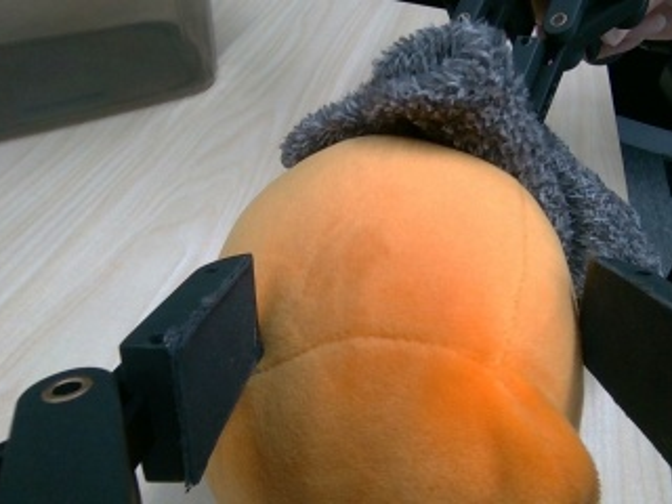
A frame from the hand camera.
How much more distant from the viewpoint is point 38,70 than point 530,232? 159 millimetres
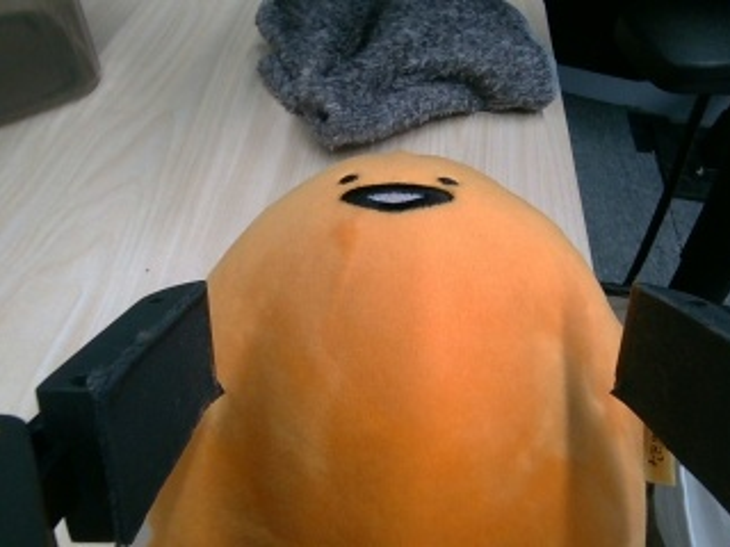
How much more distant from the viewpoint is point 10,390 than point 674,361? 108 millimetres
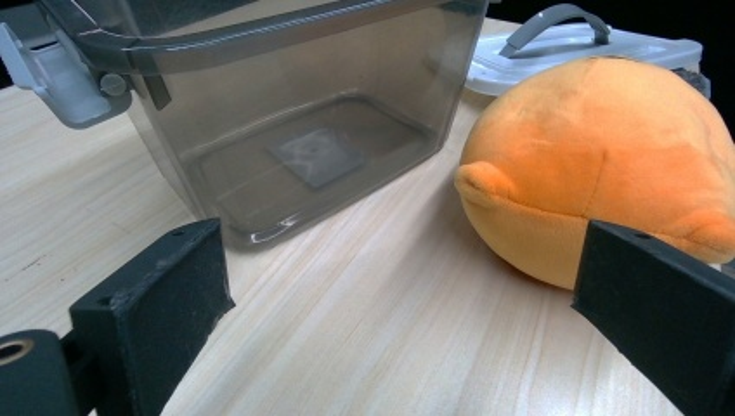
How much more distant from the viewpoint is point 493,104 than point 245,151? 29 millimetres
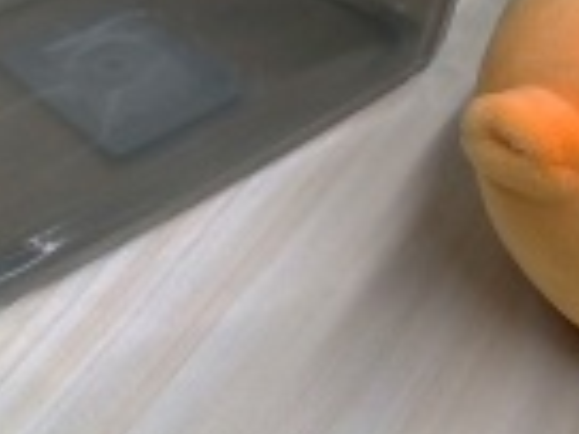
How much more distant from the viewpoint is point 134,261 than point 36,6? 58 millimetres
